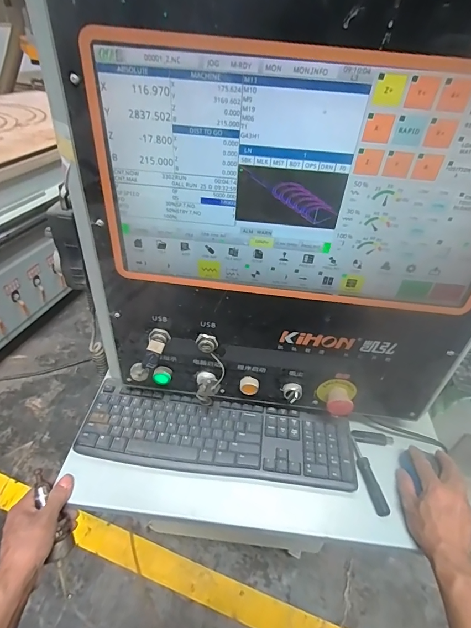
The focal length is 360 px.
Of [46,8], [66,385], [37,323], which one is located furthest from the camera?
[37,323]

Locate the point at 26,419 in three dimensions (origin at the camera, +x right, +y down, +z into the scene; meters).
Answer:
(-1.028, 0.519, 1.761)

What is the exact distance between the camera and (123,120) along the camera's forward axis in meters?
0.356

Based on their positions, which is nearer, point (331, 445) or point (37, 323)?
point (331, 445)

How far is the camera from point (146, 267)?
469mm

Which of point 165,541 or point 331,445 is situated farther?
point 165,541

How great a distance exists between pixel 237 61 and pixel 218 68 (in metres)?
0.018

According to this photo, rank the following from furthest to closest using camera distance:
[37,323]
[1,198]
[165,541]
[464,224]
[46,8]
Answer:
[37,323] > [1,198] > [165,541] > [464,224] > [46,8]

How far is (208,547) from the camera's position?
4.491 ft

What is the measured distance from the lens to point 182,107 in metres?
0.344

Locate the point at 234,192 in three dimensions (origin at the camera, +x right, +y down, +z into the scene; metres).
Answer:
(-0.001, -0.134, 0.394)

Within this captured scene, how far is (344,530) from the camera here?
51.6 centimetres

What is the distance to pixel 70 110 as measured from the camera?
0.347 metres

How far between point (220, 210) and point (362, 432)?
1.472 ft

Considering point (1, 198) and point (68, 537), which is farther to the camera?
point (1, 198)

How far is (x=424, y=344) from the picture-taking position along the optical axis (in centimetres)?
49.6

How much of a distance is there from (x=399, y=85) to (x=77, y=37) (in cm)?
28.4

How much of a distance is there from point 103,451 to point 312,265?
0.424 meters

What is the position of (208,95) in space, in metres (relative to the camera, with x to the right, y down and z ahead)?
(-0.026, -0.205, 0.335)

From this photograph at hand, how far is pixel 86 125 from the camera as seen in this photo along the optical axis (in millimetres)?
357

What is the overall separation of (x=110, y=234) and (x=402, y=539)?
0.564m

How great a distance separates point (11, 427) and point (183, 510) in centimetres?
158.1

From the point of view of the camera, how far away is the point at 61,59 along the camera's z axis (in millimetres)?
319
